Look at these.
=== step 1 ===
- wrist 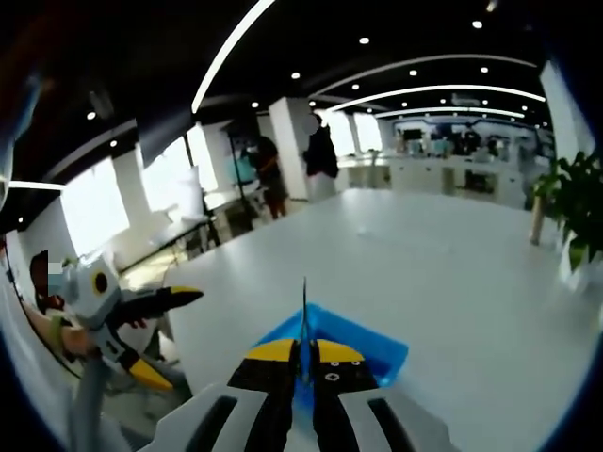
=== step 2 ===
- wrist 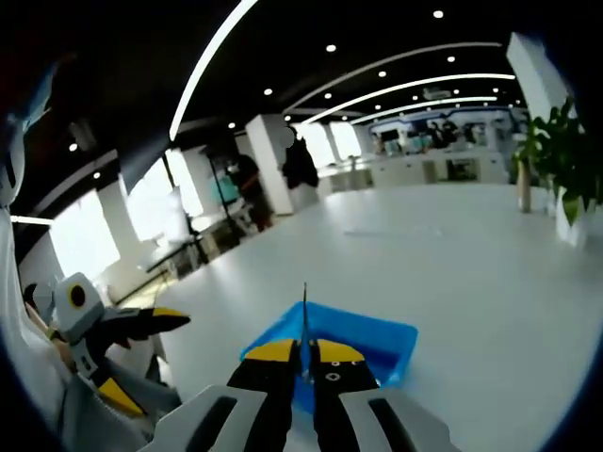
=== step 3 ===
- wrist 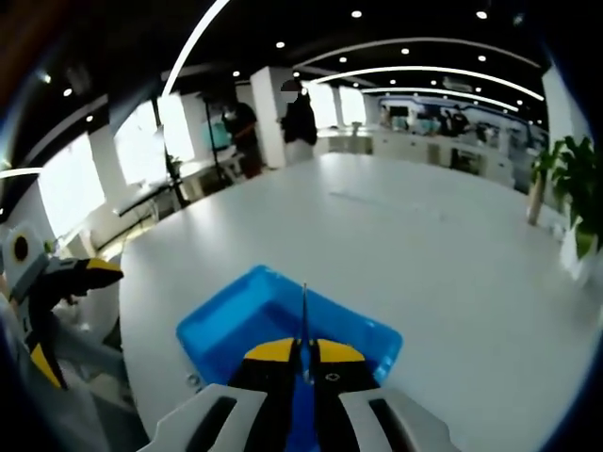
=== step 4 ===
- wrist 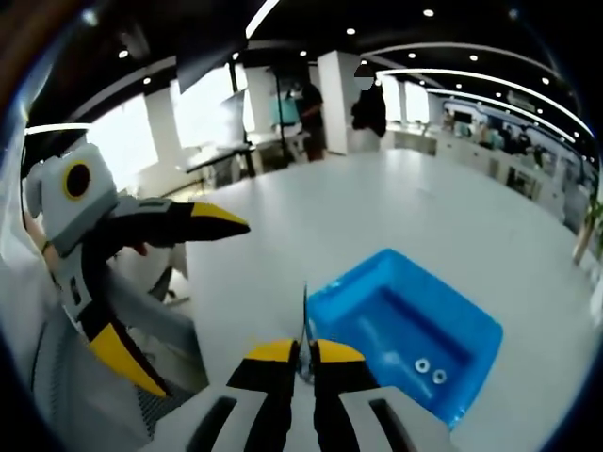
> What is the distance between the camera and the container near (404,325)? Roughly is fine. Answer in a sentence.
Judging by eye, the container near (404,325) is 18 centimetres from the camera.
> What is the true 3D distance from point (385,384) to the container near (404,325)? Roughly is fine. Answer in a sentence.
The distance of point (385,384) from the container near (404,325) is about 7 centimetres.
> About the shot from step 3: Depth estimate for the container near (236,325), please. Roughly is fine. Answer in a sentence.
The estimated depth of the container near (236,325) from the camera is 21 centimetres.
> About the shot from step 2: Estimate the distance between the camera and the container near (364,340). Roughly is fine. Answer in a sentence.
The camera is separated from the container near (364,340) by 22 centimetres.
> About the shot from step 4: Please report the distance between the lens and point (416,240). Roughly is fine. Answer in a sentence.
The range from the camera to point (416,240) is 31 centimetres.
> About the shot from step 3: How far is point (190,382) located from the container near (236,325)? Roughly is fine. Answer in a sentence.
The estimated distance from the container near (236,325) to point (190,382) is 9 centimetres.
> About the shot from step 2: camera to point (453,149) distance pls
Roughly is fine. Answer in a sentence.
Judging by eye, point (453,149) is 257 centimetres from the camera.
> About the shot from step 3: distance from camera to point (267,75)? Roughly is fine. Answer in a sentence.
The camera depth at point (267,75) is 272 centimetres.
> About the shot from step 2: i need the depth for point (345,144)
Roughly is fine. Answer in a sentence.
The depth of point (345,144) is 532 centimetres.
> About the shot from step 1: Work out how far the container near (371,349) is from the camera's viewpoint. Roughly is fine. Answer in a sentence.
Seen from the camera, the container near (371,349) lies at a depth of 23 centimetres.
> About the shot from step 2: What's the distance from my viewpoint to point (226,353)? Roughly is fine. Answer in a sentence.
From the lens, point (226,353) is about 28 centimetres away.
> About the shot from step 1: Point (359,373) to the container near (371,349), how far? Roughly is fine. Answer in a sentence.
Measured in 3D, the distance from point (359,373) to the container near (371,349) is 20 centimetres.
